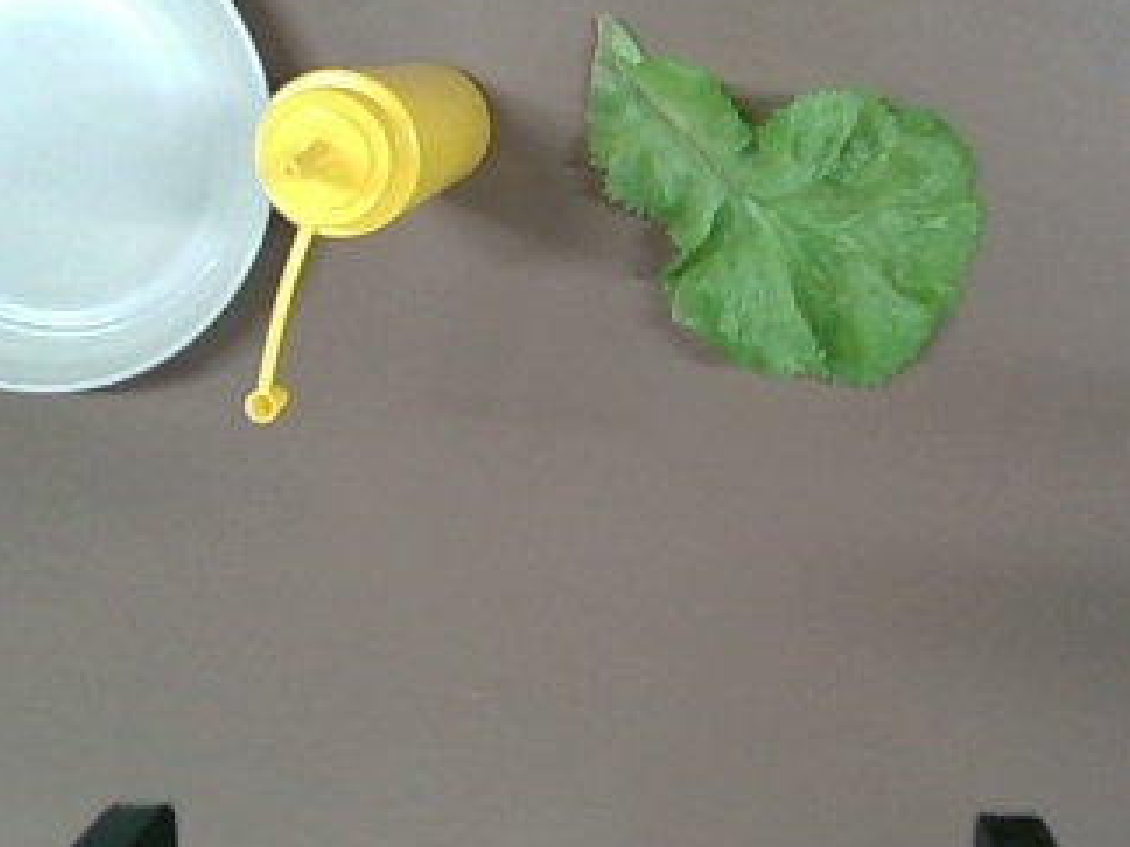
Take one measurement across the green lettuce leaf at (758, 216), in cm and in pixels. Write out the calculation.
Physical size ≈ 14.2 cm
Edge pixels: (604, 172), (960, 274)
Size in the image = sqrt((960 - 604)^2 + (274 - 172)^2) = 370 px
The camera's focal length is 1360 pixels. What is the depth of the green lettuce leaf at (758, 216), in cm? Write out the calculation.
Depth = focal length * physical size / size in the image = 1360 * 14.2 / 370 = 52.2 cm
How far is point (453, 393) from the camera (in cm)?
54.4
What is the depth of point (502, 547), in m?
0.558
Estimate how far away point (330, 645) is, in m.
0.572
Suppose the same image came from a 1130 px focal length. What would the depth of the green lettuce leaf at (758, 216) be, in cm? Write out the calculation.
Depth = focal length * physical size / size in the image = 1130 * 14.2 / 370 = 43.4 cm
